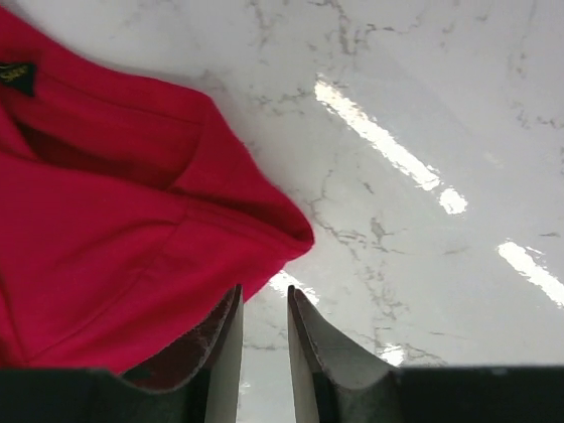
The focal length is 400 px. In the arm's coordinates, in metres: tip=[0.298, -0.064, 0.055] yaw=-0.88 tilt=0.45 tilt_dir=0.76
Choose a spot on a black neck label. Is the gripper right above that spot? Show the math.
Black neck label: pixel (16, 75)
Going straight down, the gripper lands at: (267, 253)
Error right in the image ≈ -0.099 m
Error up in the image ≈ 0.078 m
Image right, in the arm's axes = (cos(yaw), sin(yaw)) = (cos(-0.88), sin(-0.88)) = (0.637, -0.771)
Image up, in the arm's axes = (-sin(yaw), cos(yaw)) = (0.771, 0.637)
Move = error right × image right + error up × image up = -0.099 × (0.637, -0.771) + 0.078 × (0.771, 0.637) = (-0.003, 0.126) m
Target = tip + move = (0.298, -0.064) + (-0.003, 0.126) = (0.295, 0.062) m
Distance to move = √((-0.003)² + 0.126²) = 0.126 m
Lined up (within 0.02 m)? 0.126 ≥ 0.02, so no
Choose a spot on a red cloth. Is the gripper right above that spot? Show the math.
Red cloth: pixel (111, 206)
Going straight down, the gripper lands at: (267, 253)
Error right in the image ≈ -0.071 m
Error up in the image ≈ 0.022 m
Image right, in the arm's axes = (cos(yaw), sin(yaw)) = (cos(-0.88), sin(-0.88)) = (0.637, -0.771)
Image up, in the arm's axes = (-sin(yaw), cos(yaw)) = (0.771, 0.637)
Move = error right × image right + error up × image up = -0.071 × (0.637, -0.771) + 0.022 × (0.771, 0.637) = (-0.028, 0.069) m
Target = tip + move = (0.298, -0.064) + (-0.028, 0.069) = (0.270, 0.005) m
Distance to move = √((-0.028)² + 0.069²) = 0.074 m
Lined up (within 0.02 m)? 0.074 ≥ 0.02, so no
